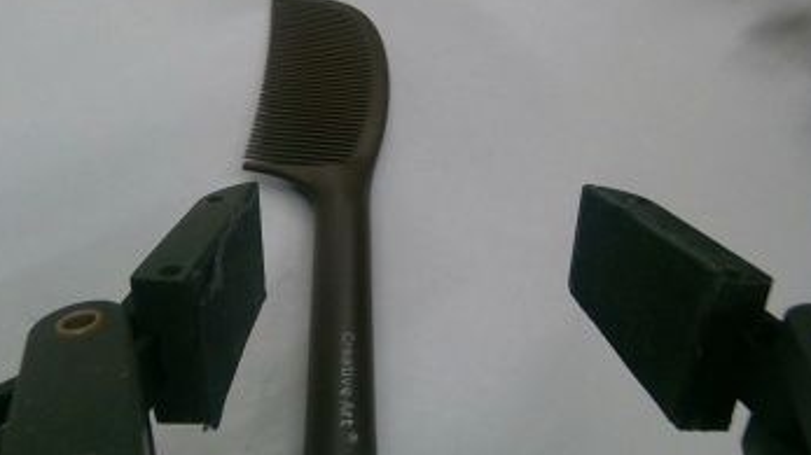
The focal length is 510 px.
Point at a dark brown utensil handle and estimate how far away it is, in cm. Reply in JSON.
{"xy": [340, 442], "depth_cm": 12.7}
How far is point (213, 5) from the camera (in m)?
0.223
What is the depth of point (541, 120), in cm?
23.5
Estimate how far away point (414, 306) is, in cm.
17.1
